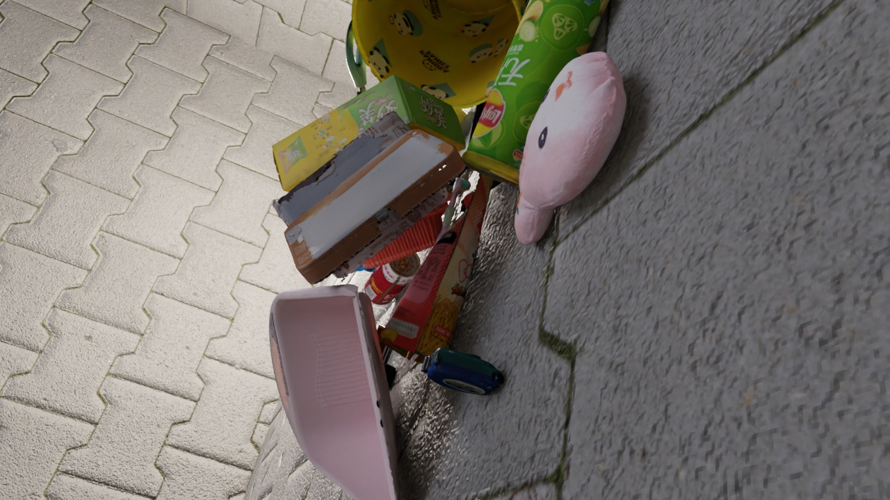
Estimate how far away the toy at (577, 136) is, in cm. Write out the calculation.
Edges: (610, 58), (519, 242)
True size ≈ 15.9 cm
Apparent size = √((610 − 519)² + (242 − 58)²) = 205 px
Focal length ≈ 640 px
Distance = focal length × true size ÷ apparent size = 640 × 15.9 ÷ 205 = 49.6 cm
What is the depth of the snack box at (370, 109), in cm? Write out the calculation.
Edges: (272, 151), (453, 108)
True size ≈ 25.0 cm
Apparent size = √((453 − 272)² + (151 − 108)²) = 186 px
Distance = focal length × true size ÷ apparent size = 640 × 25.0 ÷ 186 = 86.0 cm
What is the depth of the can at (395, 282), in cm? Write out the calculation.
Edges: (416, 254), (370, 299)
True size ≈ 9.9 cm
Apparent size = √((416 − 370)² + (299 − 254)²) = 64 px
Distance = focal length × true size ÷ apparent size = 640 × 9.9 ÷ 64 = 99.0 cm
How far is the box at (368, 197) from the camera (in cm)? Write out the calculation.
Edges: (297, 269), (456, 149)
True size ≈ 21.2 cm
Apparent size = √((456 − 297)² + (269 − 149)²) = 199 px
Distance = focal length × true size ÷ apparent size = 640 × 21.2 ÷ 199 = 68.2 cm
